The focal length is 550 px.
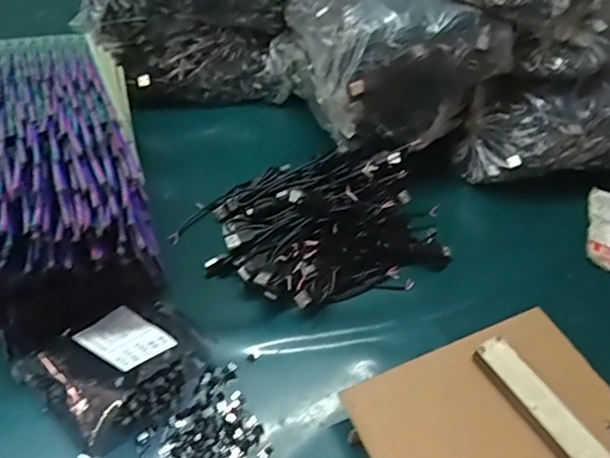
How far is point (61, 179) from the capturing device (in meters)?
0.404

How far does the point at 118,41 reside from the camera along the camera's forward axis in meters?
0.630

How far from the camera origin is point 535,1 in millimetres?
522

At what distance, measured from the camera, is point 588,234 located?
0.607 m

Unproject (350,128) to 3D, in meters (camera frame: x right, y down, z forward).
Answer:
(0.046, -0.101, 0.548)

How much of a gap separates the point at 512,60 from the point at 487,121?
2.74 inches

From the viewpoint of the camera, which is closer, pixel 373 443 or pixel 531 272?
pixel 373 443

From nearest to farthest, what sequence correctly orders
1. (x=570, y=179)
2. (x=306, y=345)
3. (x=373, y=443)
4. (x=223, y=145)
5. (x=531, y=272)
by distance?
(x=373, y=443)
(x=306, y=345)
(x=531, y=272)
(x=570, y=179)
(x=223, y=145)

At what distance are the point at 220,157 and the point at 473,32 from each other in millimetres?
421

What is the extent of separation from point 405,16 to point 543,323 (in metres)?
0.312

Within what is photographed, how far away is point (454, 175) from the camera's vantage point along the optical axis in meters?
0.653

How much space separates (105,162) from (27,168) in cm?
5.3

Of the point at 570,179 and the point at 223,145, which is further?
the point at 223,145

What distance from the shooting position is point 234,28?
66.9 centimetres

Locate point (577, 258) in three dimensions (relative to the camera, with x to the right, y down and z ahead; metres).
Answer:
(0.288, 0.031, 0.580)

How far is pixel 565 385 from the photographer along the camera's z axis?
0.441 m

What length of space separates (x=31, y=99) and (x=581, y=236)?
56.6cm

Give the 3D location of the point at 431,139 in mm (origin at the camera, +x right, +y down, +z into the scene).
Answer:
(149, -105, 647)

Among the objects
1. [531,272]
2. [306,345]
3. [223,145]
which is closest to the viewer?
[306,345]

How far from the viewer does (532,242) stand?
1.925 feet

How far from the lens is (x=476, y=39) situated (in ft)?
1.759

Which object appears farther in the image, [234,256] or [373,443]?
[234,256]

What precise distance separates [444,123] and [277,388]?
35.8 cm
